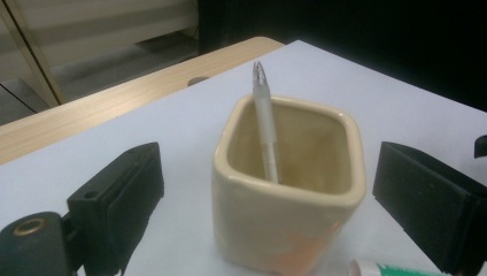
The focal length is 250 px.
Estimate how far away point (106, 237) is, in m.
0.061
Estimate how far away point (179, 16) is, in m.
1.617
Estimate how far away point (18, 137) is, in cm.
30.3
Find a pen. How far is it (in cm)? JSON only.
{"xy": [265, 123], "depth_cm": 15.9}
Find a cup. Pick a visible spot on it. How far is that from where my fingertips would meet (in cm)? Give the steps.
Where the fingertips would meet: pixel (265, 154), depth ≈ 11.4 cm
Cup: pixel (279, 221), depth ≈ 13.2 cm
Forward = object depth - fingertip depth = 13.2 - 11.4 = 1.8 cm
Right of the fingertips ≈ 0.9 cm
Down from the fingertips ≈ 3.6 cm
Straight-line distance = sqrt(forward^2 + right^2 + down^2) = sqrt(1.8^2 + 0.9^2 + 3.6^2) = 4.1 cm
